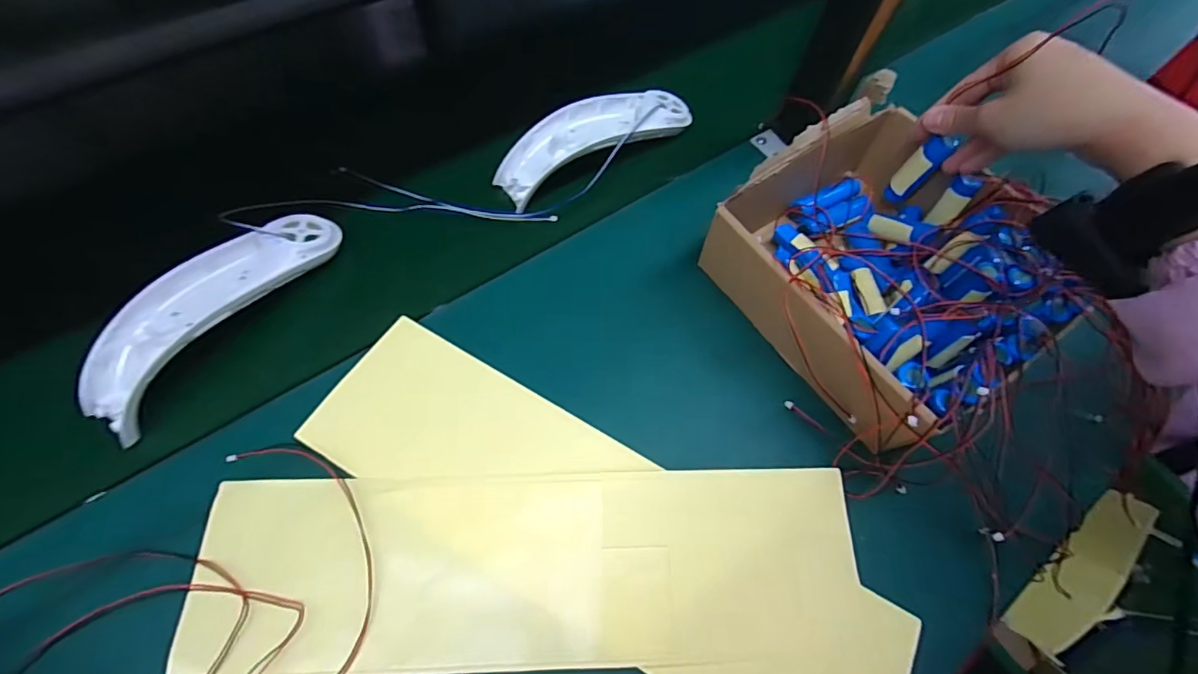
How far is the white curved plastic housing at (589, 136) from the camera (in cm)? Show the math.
Edges: (493, 185), (673, 94)
Real size ~ 18.0 cm
Size in the image = sqrt((673 - 493)**2 + (185 - 94)**2) = 202 px
Focal length ~ 530 px
Distance = focal length * real size / size in the image = 530 * 18.0 / 202 = 47.2 cm
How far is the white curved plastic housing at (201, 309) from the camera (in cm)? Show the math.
Edges: (85, 416), (300, 213)
Real size ~ 20.9 cm
Size in the image = sqrt((300 - 85)**2 + (416 - 213)**2) = 296 px
Distance = focal length * real size / size in the image = 530 * 20.9 / 296 = 37.4 cm
